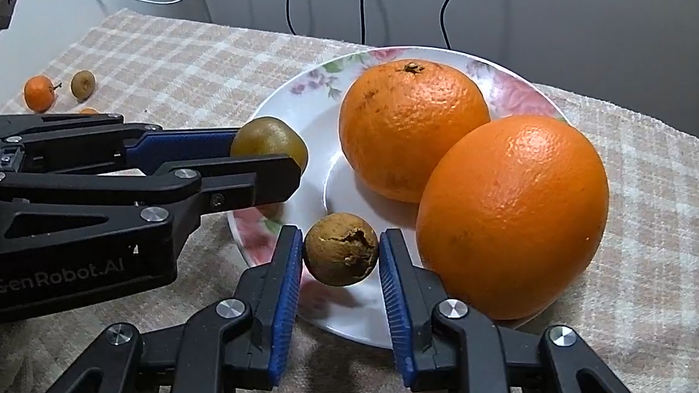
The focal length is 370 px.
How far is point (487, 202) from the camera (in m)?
0.095
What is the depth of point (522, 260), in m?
0.087
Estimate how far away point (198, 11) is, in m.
0.589
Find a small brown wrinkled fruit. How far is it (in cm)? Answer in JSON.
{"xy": [342, 248], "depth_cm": 11.2}
